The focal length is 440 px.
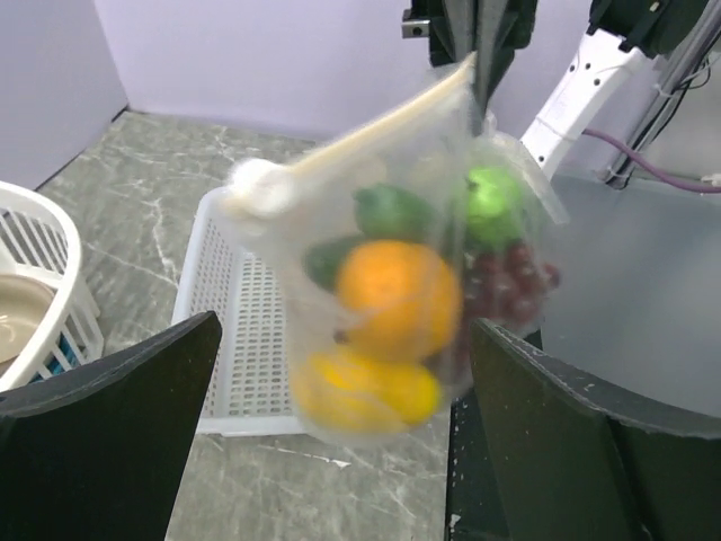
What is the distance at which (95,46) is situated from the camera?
80.6 cm

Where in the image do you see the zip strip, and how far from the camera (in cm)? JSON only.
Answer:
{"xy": [372, 130], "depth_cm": 15.0}

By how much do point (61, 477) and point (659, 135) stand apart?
996 mm

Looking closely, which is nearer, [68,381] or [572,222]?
[68,381]

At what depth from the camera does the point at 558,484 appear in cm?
8.1

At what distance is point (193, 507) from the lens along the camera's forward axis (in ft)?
1.47

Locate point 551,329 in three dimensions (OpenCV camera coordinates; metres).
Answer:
(0.270, 0.079, 0.617)

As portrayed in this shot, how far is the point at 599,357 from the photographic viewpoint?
59.2 cm

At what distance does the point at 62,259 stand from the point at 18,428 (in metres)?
0.57

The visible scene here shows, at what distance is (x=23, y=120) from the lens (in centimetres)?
69.5

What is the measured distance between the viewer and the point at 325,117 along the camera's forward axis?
35.05 inches

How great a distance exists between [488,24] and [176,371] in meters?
0.21

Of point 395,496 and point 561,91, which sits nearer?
point 395,496

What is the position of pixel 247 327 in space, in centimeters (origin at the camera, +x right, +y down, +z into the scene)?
(-14.9, 7.2, 58.8)

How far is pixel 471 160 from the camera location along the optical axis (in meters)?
0.23

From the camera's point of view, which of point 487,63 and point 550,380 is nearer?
point 550,380

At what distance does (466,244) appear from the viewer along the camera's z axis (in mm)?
238

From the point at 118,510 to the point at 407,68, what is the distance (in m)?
0.83
